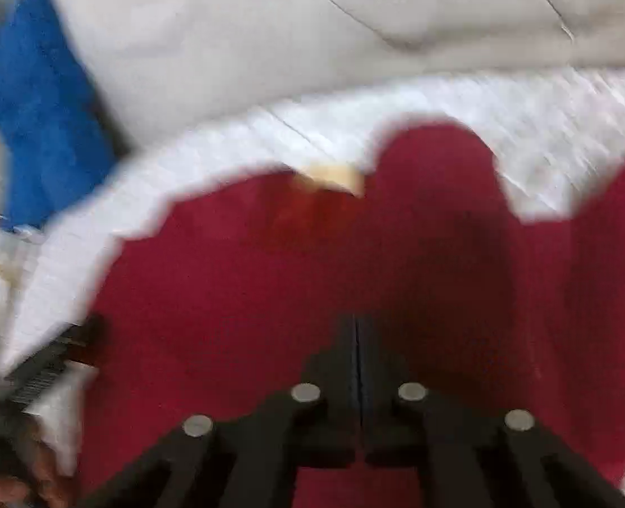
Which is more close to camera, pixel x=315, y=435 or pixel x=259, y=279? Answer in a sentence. Pixel x=315, y=435 is the nearer one.
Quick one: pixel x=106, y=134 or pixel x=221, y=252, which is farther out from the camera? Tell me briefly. Pixel x=106, y=134, by depth.
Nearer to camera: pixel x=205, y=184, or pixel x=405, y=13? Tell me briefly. Closer: pixel x=405, y=13
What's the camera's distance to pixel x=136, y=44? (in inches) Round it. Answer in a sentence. The camera is 15 in from pixel x=136, y=44.
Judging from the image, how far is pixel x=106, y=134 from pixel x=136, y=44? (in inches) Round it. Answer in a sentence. That's roughly 7 in.
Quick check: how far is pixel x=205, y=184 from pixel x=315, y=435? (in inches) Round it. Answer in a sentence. I get 12 in.
